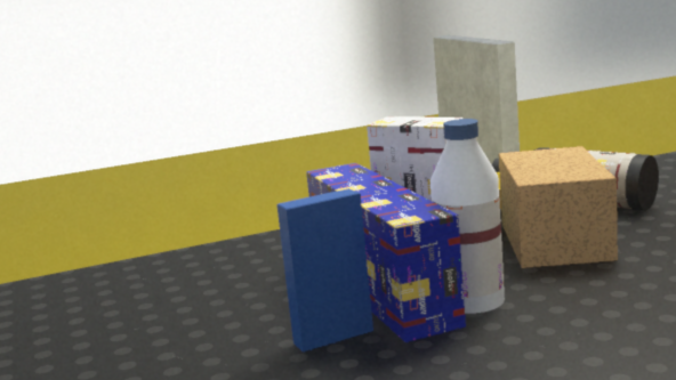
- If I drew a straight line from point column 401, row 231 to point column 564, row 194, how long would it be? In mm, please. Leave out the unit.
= 222
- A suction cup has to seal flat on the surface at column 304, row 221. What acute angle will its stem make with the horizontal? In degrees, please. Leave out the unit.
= 0
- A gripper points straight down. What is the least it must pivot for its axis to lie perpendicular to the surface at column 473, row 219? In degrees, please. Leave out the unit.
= 90
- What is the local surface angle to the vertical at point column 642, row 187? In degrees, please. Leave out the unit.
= 0
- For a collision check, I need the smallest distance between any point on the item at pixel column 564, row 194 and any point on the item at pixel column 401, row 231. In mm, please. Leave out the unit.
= 113
